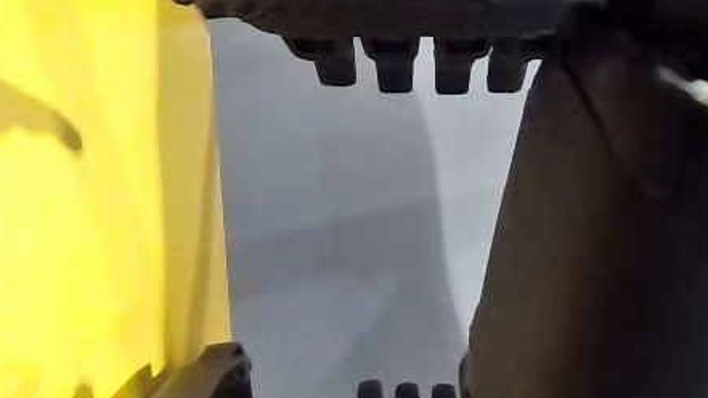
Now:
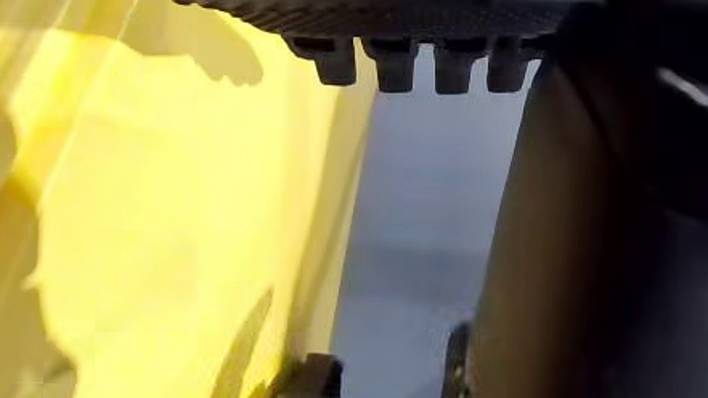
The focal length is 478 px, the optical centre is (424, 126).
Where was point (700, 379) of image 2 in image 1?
on the gripper
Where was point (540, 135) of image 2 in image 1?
on the gripper
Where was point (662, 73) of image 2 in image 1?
on the gripper
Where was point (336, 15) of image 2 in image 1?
on the gripper
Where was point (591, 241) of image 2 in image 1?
on the gripper
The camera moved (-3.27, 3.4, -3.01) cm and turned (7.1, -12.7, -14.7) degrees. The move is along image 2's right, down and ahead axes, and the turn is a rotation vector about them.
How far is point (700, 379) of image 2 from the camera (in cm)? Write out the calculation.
Match in image 1: it moves with the camera, so can't triangulate
Depth by eye ~ 4.5 cm
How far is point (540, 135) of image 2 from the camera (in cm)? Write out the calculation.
Match in image 1: it moves with the camera, so can't triangulate
Depth by eye ~ 6.4 cm
